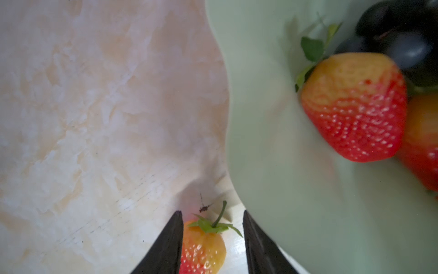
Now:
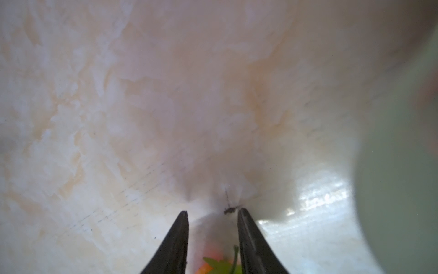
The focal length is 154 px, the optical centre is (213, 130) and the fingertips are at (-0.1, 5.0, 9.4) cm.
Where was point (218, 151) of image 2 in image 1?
[195, 163]
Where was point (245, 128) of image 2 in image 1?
[212, 147]
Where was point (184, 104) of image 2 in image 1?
[170, 130]
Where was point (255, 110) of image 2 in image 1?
[218, 135]
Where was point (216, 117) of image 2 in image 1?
[193, 139]
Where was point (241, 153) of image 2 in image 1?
[210, 164]
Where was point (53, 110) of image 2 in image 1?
[61, 134]
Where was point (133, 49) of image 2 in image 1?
[135, 93]
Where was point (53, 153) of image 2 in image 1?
[54, 171]
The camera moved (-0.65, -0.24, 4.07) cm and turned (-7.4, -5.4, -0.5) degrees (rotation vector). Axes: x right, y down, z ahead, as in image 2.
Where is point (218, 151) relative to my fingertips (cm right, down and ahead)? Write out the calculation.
In image 1: (195, 163)
Lens distortion: small
With the camera's turn undone = (195, 163) rotated by (7.4, 5.4, 0.5) degrees = (210, 142)
Parallax in y = 142 − 151 = -9 px, too small to triangulate
Depth ≈ 9.1 cm
Right of the camera = (x − centre x) × depth ÷ focal length = (218 − 213) × 9.1 ÷ 154 = 0.3 cm
Down from the camera = (y − centre y) × depth ÷ focal length = (151 − 130) × 9.1 ÷ 154 = 1.2 cm
Offset = (right, down, depth) − fingertips = (0.3, 1.2, 9.1) − (-0.1, 5.0, 9.4) = (0.4, -3.8, -0.3) cm
Between the fingers? no
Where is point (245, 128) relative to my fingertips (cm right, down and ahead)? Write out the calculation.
In image 1: (212, 147)
Lens distortion: small
With the camera's turn undone = (212, 147) rotated by (7.4, 5.4, 0.5) degrees = (226, 127)
Parallax in x = 226 − 245 = -19 px
Pixels from centre = 226 − 213 = 13 px
Depth = (focal length × move right − pixels from centre × move ahead) ÷ parallax = (154 × (-0.65) − 13 × 4.07) ÷ (-19) = (-100.1 − 52.91) ÷ (-19) = -153.01 ÷ (-19) = 8.1 cm
Right of the camera = (x − centre x) × depth ÷ focal length = (245 − 213) × 8.1 ÷ 154 = 1.7 cm
Down from the camera = (y − centre y) × depth ÷ focal length = (128 − 130) × 8.1 ÷ 154 = -0.1 cm
Offset = (right, down, depth) − fingertips = (1.7, -0.1, 8.1) − (-0.1, 5.0, 9.4) = (1.8, -5.1, -1.3) cm
Between the fingers? no
